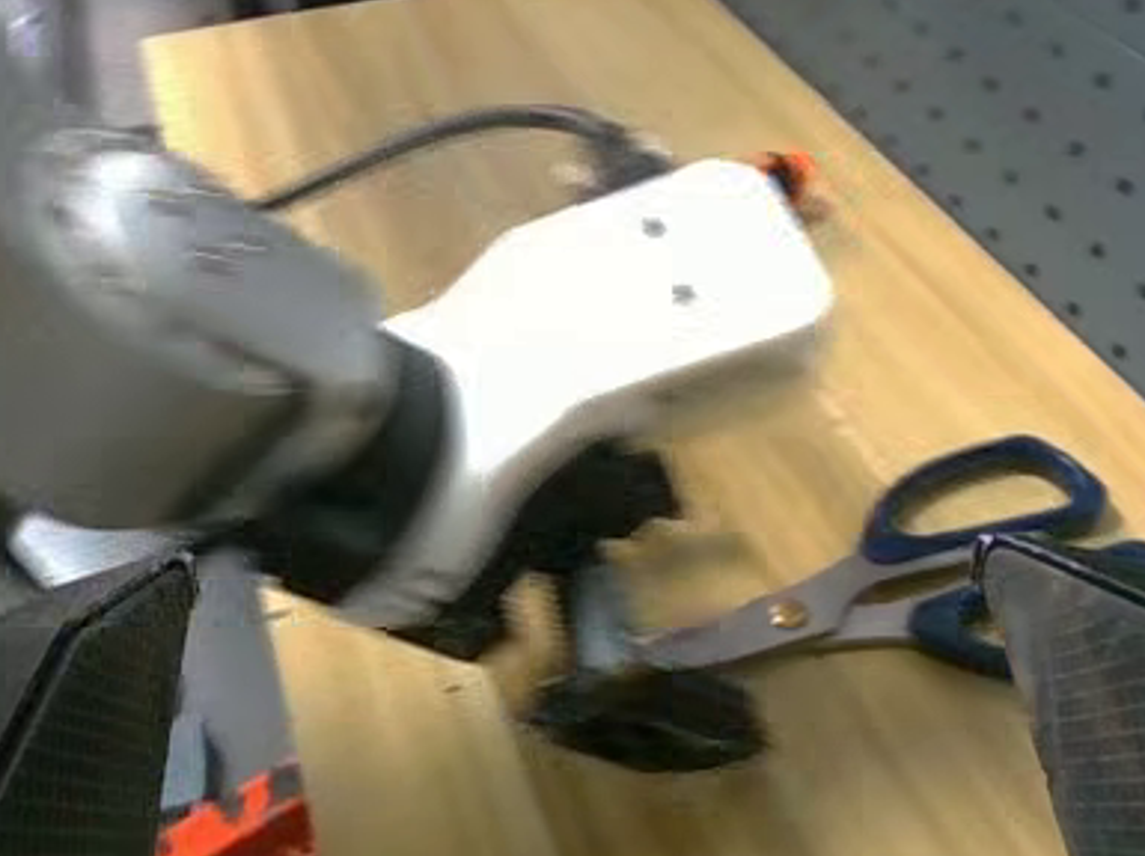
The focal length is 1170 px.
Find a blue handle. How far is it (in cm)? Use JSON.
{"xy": [1033, 456], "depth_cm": 35.6}
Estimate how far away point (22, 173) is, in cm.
16.6
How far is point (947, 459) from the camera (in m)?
0.354
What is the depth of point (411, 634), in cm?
25.7
